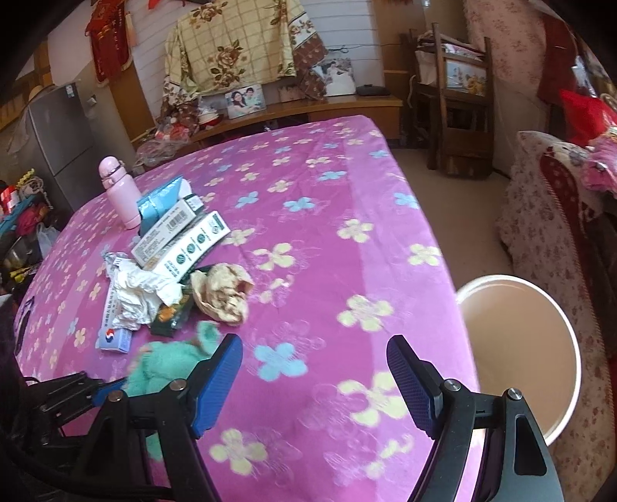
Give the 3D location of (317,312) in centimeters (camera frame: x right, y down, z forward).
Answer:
(0.4, 3.4, 20.1)

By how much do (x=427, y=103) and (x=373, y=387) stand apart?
1508mm

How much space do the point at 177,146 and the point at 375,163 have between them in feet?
4.63

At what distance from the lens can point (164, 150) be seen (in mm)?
1181

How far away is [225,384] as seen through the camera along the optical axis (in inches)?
3.56

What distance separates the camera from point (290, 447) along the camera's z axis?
0.13 m

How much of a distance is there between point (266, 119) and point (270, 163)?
0.99m

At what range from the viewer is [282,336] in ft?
0.63

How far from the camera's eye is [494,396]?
6.0cm

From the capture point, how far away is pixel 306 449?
0.421 feet

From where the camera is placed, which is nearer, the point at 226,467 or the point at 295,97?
the point at 226,467

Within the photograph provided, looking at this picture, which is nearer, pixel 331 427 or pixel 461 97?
pixel 331 427

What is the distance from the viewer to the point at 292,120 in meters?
1.22

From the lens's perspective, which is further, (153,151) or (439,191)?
(153,151)

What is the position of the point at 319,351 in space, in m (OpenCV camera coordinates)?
(0.006, 0.061, 0.177)

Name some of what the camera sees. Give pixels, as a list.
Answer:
- bucket (555,309)

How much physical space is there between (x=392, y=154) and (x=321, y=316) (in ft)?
5.02

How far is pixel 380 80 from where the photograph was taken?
115.4 centimetres
